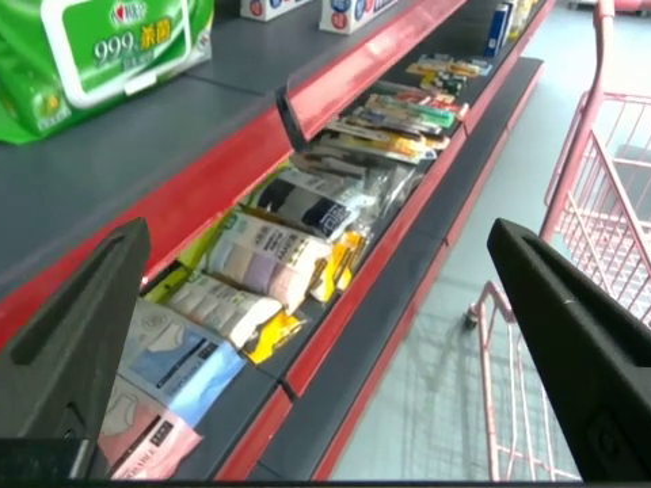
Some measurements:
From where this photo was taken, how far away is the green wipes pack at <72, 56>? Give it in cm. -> 26.7cm.
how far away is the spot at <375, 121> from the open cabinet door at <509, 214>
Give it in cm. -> The camera can't see the open cabinet door from here.
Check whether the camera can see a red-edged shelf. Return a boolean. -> True
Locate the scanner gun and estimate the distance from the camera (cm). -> I don't see any scanner gun in this image.
